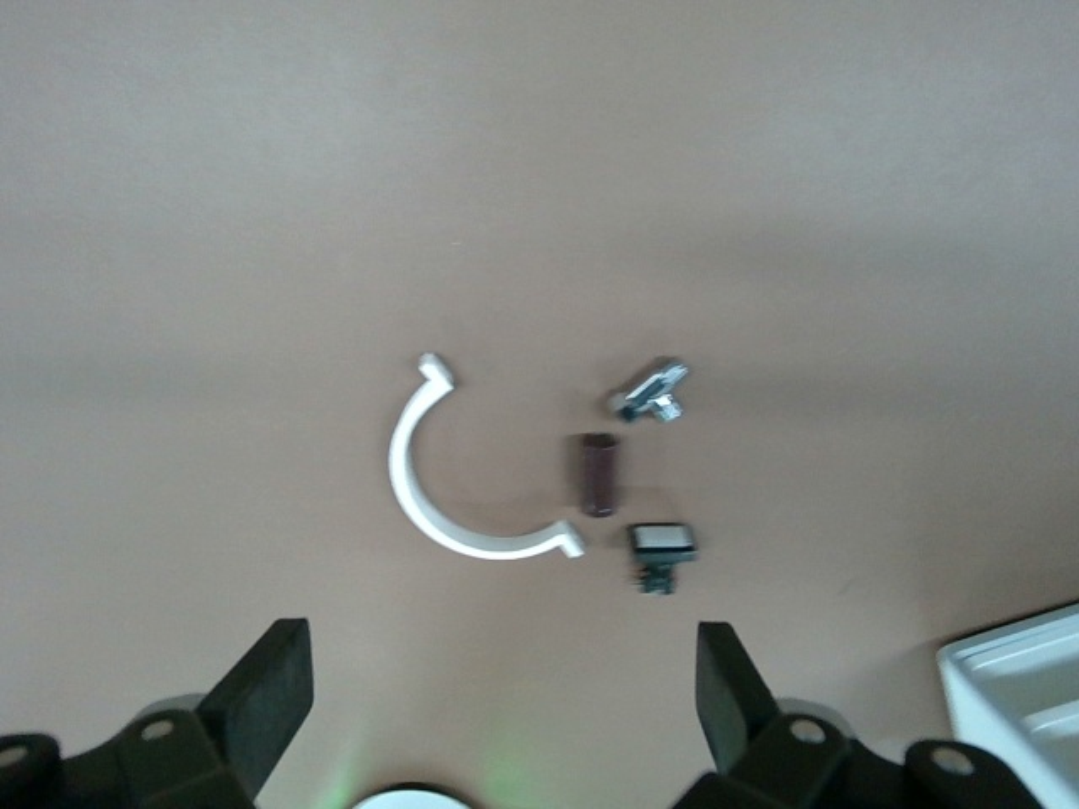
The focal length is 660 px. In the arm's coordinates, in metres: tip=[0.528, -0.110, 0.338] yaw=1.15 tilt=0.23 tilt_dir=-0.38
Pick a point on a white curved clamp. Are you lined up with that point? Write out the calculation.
White curved clamp: pixel (560, 535)
Where the gripper would land: (524, 352)
Offset right in the picture ≈ 0.023 m
Offset up in the picture ≈ -0.150 m
Picture right, in the arm's axes = (cos(yaw), sin(yaw)) = (cos(1.15), sin(1.15)) = (0.408, 0.913)
Picture up, in the arm's axes = (-sin(yaw), cos(yaw)) = (-0.913, 0.408)
Move = offset right × picture right + offset up × picture up = 0.023 × (0.408, 0.913) + (-0.150) × (-0.913, 0.408) = (0.146, -0.040) m
Target = tip + move = (0.528, -0.110) + (0.146, -0.040) = (0.674, -0.150) m
Distance to move = √(0.146² + (-0.040)²) = 0.151 m
Lined up (within 0.02 m)? 0.151 ≥ 0.02, so no
